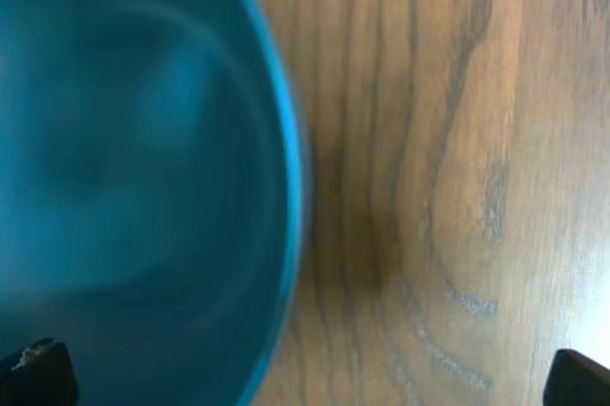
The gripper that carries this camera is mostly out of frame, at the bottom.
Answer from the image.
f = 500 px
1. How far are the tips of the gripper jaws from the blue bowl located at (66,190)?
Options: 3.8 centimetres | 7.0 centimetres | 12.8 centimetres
12.8 centimetres
